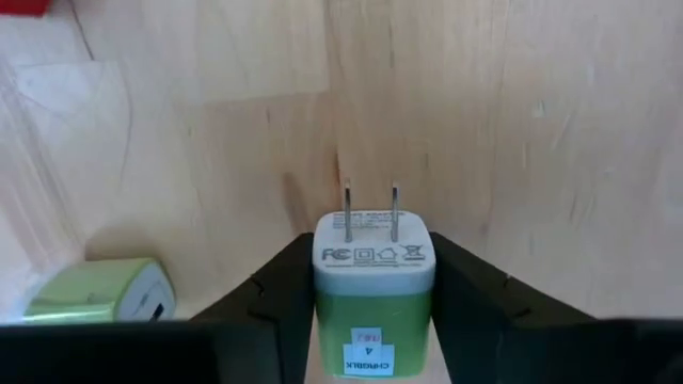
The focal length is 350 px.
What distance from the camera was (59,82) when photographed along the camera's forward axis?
9.7 cm

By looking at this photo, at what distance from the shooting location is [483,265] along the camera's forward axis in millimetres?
81

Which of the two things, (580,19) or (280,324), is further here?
(580,19)

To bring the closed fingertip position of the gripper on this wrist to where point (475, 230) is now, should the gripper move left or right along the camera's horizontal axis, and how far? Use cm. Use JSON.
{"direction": "right", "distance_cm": 3.2}

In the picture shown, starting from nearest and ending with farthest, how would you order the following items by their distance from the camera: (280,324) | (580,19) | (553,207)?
1. (280,324)
2. (580,19)
3. (553,207)

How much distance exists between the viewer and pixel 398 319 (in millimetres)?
88

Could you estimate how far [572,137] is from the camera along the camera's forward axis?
95 millimetres

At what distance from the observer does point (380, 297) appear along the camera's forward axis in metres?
0.085

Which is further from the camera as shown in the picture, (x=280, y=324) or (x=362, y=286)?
(x=362, y=286)

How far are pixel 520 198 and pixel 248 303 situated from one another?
3.29 inches

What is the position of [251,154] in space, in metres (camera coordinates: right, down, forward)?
(-0.026, -0.011, 0.103)

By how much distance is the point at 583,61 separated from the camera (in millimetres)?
87

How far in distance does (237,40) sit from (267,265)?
5.8cm

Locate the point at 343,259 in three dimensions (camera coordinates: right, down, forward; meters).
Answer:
(0.001, 0.017, 0.086)

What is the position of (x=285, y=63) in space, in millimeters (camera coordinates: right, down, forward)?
(-14, -34, 92)

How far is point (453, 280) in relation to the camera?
8.0 cm

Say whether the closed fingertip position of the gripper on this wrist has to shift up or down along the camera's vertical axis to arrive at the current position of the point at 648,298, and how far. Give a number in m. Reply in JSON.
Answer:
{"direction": "down", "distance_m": 0.018}

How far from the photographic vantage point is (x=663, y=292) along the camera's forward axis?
4.52 inches

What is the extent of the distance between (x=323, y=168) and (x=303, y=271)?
35 mm

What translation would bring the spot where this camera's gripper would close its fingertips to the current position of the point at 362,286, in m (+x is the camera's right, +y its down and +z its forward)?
(-0.005, 0.005, -0.025)

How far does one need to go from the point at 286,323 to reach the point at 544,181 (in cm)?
8.3

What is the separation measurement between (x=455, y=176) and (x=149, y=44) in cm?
9.2

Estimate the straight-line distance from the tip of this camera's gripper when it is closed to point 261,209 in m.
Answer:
0.038

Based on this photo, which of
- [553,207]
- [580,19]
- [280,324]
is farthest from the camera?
[553,207]

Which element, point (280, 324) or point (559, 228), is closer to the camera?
point (280, 324)

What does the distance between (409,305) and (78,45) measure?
11.1cm

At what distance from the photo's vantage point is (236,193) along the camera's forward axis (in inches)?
4.28
